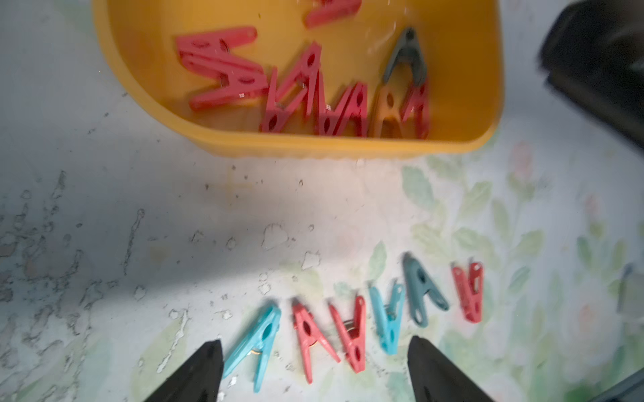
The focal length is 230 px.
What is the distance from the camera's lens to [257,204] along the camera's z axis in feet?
0.565

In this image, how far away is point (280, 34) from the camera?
0.179 meters

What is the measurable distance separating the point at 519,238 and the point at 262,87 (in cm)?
31.7

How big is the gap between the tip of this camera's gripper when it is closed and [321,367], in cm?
11.2

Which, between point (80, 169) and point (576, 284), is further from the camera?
point (576, 284)

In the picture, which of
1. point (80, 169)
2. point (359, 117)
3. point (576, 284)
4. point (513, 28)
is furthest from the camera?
point (576, 284)

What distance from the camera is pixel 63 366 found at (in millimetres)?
135

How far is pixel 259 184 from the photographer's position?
0.173 meters

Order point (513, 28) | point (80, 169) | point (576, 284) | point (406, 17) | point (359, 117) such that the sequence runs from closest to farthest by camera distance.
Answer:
point (80, 169) → point (359, 117) → point (406, 17) → point (513, 28) → point (576, 284)

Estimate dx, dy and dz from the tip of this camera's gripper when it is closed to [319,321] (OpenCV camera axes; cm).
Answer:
(0.3, 3.2, 9.0)

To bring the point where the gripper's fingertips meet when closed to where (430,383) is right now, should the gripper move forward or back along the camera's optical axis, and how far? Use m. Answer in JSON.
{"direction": "back", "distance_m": 0.020}

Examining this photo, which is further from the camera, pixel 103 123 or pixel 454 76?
pixel 454 76

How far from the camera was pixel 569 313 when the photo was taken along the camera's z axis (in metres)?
0.293

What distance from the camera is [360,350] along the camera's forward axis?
0.604ft

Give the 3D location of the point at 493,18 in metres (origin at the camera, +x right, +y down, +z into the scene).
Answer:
(0.129, -0.133, 0.164)

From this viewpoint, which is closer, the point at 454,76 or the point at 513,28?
the point at 454,76

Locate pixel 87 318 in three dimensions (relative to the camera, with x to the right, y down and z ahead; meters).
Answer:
(-0.141, 0.060, 0.139)

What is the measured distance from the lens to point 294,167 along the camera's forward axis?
7.16 inches

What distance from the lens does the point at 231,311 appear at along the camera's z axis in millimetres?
165

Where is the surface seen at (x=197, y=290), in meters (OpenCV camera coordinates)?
(-0.082, 0.050, 0.158)

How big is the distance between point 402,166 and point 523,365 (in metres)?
0.266

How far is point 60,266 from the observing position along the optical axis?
13.6cm

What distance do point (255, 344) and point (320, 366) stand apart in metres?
0.061

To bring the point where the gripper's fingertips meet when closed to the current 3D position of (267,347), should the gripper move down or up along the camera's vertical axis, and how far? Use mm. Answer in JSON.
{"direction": "down", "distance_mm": 40}

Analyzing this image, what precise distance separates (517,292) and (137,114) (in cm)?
39.8

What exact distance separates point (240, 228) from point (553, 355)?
1.316 feet

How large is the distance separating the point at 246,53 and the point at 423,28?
0.169 meters
